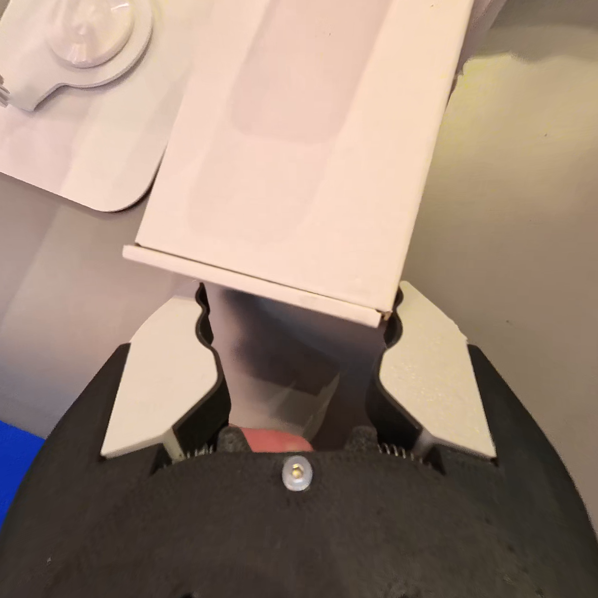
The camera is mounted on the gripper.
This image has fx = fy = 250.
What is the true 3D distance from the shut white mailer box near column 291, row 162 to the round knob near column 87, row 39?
19.5 centimeters
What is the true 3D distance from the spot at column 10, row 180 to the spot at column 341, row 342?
25.2 centimeters
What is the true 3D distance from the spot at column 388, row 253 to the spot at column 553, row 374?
11.9 centimeters
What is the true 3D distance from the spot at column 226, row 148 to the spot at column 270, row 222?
3.6 centimeters
